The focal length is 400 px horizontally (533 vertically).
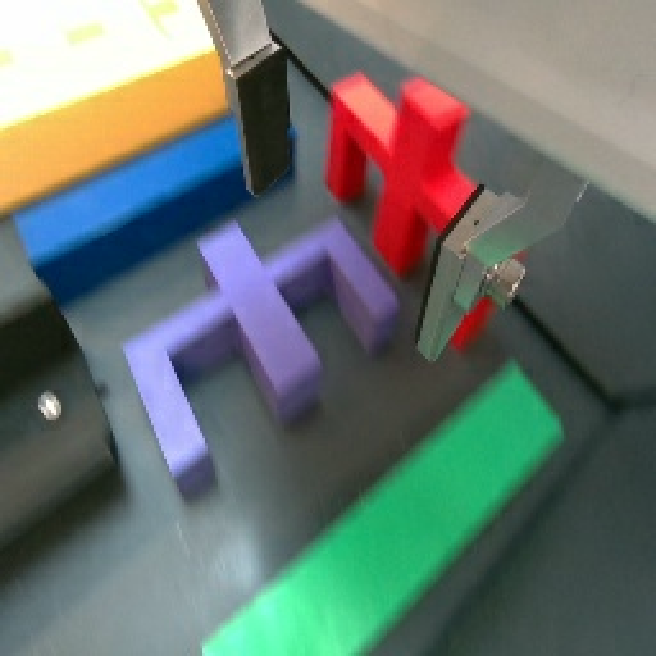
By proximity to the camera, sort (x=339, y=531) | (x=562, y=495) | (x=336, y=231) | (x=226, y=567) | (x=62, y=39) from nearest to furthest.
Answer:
(x=339, y=531)
(x=226, y=567)
(x=562, y=495)
(x=336, y=231)
(x=62, y=39)

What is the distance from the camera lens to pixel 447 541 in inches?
7.45

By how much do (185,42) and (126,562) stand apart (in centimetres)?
30.0

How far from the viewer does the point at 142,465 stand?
23.0 centimetres

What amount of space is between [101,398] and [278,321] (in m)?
0.116

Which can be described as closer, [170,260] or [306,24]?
[170,260]

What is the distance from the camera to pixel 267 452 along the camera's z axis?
240 mm

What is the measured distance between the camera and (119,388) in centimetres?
25.0

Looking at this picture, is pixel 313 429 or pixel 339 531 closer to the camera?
pixel 339 531

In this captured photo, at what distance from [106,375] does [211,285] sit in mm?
79

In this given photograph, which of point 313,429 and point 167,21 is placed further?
point 167,21

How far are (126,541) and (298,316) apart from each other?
0.482 ft

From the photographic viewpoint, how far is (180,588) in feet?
0.670

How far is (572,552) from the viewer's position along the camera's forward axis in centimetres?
20.4

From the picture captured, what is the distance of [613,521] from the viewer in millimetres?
207

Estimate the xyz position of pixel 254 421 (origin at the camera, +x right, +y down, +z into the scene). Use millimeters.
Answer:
(-41, 44, 248)

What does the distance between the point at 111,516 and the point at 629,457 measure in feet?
0.978

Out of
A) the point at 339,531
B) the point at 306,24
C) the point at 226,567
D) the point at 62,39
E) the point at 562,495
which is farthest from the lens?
the point at 306,24

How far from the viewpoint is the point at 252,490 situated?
0.229 m

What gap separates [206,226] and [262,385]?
0.121 metres

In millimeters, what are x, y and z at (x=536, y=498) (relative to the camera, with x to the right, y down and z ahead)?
(131, 78, 241)

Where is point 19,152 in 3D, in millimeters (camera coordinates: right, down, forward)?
(-220, -96, 289)

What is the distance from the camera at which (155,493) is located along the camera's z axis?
0.224 metres
